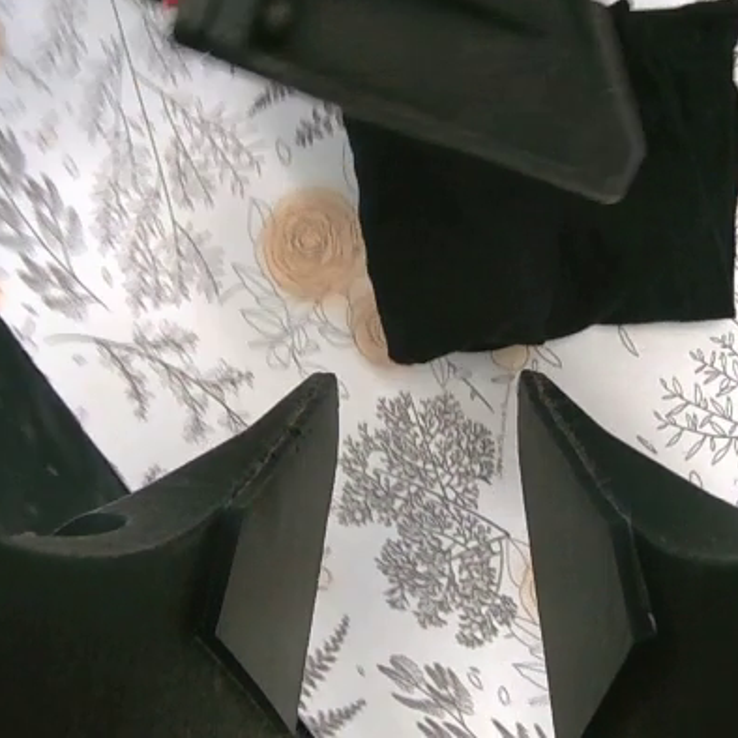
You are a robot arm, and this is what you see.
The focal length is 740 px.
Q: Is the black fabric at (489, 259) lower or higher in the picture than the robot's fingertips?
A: higher
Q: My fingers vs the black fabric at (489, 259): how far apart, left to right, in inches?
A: right 0.7
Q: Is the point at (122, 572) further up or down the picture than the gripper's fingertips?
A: down
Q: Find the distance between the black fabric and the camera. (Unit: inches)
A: 8.5
